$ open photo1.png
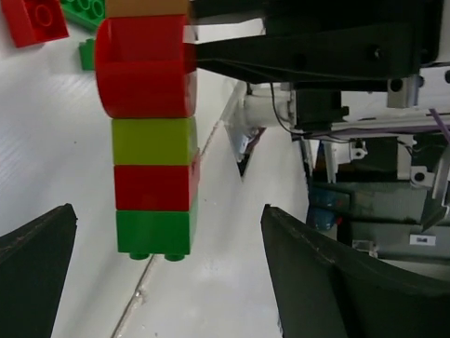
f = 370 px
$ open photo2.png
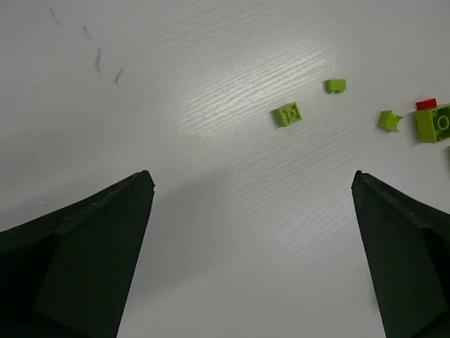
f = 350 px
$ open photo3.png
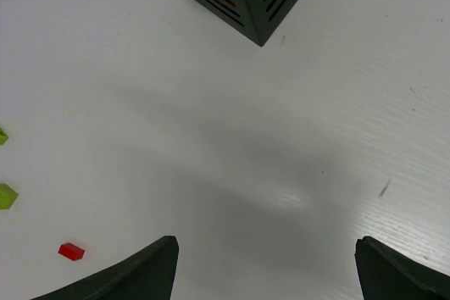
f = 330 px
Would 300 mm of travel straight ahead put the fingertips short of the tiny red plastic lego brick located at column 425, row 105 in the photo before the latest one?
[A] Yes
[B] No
[B] No

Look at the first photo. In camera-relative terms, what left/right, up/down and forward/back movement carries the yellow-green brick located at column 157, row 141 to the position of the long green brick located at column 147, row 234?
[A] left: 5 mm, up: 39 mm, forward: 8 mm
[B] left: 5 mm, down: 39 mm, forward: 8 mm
[B] left: 5 mm, down: 39 mm, forward: 8 mm

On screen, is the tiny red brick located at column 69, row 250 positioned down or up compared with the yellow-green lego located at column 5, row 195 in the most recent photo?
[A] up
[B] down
[B] down

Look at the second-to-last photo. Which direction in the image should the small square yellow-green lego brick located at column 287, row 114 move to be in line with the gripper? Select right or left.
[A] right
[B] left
[B] left

